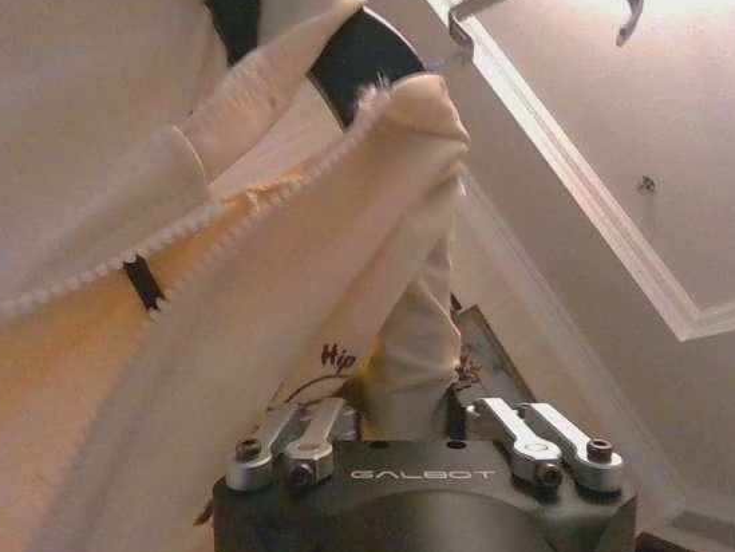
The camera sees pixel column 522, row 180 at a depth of 315.5 centimeters.
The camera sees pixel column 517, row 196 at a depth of 333.0 centimeters.
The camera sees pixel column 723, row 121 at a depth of 186.1 centimeters.
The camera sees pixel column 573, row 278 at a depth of 322.1 centimeters.
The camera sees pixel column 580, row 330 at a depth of 348.1 centimeters.
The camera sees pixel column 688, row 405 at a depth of 280.0 centimeters.
